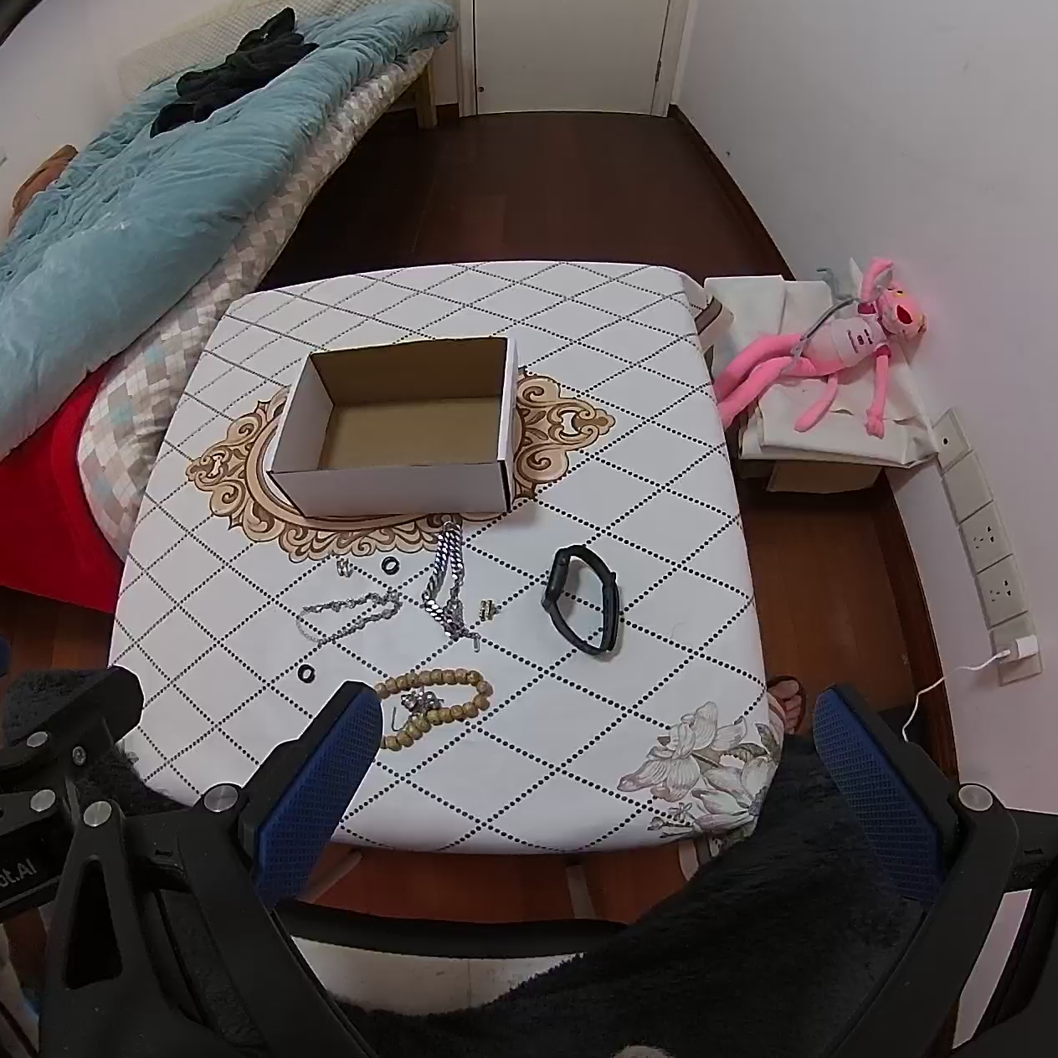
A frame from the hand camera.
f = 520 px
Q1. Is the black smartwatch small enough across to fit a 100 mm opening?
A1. yes

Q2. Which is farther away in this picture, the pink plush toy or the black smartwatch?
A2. the pink plush toy

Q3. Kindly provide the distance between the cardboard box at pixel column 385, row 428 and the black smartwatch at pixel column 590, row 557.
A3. about 212 mm

